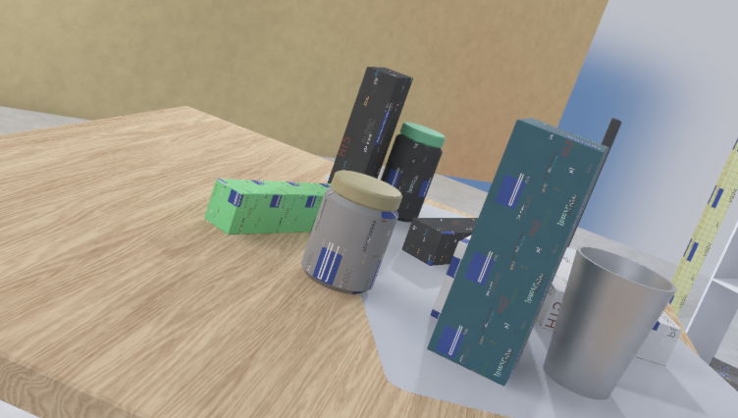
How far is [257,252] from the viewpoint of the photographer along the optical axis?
77.0cm

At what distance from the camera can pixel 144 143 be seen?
1000 millimetres

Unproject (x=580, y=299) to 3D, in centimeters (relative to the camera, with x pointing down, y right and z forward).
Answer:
(7.7, 18.0, 69.4)

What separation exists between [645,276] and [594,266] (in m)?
0.085

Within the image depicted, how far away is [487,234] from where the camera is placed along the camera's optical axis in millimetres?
656

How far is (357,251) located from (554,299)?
235 millimetres

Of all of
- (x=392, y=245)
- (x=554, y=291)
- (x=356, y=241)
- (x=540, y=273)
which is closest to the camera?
(x=540, y=273)

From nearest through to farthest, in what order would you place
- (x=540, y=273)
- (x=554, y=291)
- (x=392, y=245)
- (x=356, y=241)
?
(x=540, y=273) < (x=356, y=241) < (x=554, y=291) < (x=392, y=245)

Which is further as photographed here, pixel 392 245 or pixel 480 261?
pixel 392 245

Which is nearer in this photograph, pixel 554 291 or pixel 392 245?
pixel 554 291

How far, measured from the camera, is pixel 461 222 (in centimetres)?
99.3

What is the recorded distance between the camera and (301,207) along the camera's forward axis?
85.6cm

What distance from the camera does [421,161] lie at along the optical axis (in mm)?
1038

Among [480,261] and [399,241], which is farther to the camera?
[399,241]

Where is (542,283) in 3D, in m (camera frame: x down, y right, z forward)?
(0.059, 0.137, 0.646)

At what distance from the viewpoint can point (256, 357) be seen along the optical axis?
22.41 inches

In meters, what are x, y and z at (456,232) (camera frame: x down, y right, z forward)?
(0.026, 0.101, 0.937)

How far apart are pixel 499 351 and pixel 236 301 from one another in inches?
8.51

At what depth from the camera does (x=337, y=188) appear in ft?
2.396

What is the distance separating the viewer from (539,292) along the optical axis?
0.648 m

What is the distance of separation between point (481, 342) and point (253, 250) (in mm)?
236

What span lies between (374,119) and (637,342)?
426 millimetres

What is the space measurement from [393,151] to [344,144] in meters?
0.084
